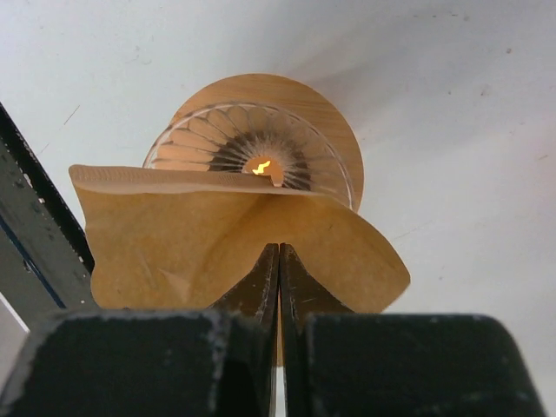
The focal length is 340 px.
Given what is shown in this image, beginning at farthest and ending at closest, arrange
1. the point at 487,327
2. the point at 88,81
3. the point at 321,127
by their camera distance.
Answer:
the point at 88,81 > the point at 321,127 > the point at 487,327

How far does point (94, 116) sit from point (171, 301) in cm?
26.8

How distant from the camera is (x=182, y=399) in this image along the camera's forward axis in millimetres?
29

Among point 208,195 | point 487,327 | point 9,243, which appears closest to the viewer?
point 487,327

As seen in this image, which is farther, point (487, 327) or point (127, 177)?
point (127, 177)

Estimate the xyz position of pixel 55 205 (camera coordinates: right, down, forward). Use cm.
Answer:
(-24.9, -0.6, 37.0)

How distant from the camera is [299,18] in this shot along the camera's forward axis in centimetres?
29.0

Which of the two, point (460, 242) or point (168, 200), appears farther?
point (460, 242)

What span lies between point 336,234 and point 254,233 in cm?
4.3

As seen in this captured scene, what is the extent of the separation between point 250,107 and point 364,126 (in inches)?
6.60

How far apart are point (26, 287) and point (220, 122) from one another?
377 mm

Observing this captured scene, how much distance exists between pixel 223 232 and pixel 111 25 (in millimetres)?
255

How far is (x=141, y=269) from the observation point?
13.5cm

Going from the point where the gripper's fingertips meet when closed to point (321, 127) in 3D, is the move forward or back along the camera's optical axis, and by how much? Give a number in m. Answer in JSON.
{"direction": "forward", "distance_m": 0.033}

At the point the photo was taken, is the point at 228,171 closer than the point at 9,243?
Yes

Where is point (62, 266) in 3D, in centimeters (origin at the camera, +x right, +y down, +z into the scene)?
(-25.6, 6.5, 39.2)

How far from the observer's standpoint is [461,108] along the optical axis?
30.7 centimetres

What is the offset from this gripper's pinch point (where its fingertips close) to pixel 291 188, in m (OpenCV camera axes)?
(0.007, -0.029, 0.047)

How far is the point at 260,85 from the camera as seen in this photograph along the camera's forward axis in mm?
177

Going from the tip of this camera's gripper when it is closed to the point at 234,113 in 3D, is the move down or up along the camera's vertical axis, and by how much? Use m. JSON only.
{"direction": "up", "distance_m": 0.069}

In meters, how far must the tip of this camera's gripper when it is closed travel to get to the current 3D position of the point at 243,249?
0.024

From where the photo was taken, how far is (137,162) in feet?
1.134

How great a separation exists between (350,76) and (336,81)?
1.3 centimetres

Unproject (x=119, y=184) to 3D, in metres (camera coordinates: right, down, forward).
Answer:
(-0.059, -0.009, 0.123)

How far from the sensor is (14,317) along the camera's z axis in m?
0.422

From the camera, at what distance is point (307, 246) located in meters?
0.153

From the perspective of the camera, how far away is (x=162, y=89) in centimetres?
31.8
